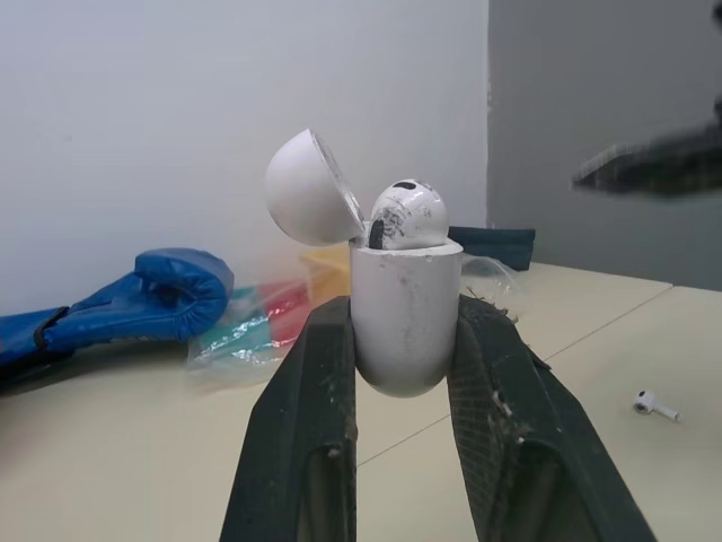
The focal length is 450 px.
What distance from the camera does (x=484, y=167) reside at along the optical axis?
949 mm

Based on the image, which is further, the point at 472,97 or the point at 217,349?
the point at 472,97

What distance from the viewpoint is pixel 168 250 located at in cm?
55.0

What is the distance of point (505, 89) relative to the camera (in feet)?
2.873

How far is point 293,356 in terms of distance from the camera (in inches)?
2.84

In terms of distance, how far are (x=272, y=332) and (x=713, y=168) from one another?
0.427 metres

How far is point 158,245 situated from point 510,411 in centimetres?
58.9

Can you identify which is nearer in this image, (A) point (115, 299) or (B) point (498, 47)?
(A) point (115, 299)

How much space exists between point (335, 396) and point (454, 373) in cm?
3.0

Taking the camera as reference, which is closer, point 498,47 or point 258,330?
point 258,330

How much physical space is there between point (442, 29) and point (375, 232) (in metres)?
0.882

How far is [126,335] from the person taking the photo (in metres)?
0.477

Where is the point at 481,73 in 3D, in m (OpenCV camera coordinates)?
(0.249, -0.409, 0.894)

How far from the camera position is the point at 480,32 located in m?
0.869

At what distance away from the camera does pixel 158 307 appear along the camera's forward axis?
0.495m

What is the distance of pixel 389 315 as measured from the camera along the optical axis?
3.04 inches

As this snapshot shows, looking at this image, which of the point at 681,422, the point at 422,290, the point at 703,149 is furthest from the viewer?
the point at 681,422

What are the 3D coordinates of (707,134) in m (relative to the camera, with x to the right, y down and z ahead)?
(0.152, -0.060, 0.187)

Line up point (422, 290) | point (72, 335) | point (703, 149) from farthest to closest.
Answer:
1. point (72, 335)
2. point (703, 149)
3. point (422, 290)

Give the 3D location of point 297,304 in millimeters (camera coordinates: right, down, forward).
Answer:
(-81, 41, 557)

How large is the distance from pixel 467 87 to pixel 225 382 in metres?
0.757

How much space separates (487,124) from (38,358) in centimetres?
87.5

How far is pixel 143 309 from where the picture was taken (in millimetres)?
489
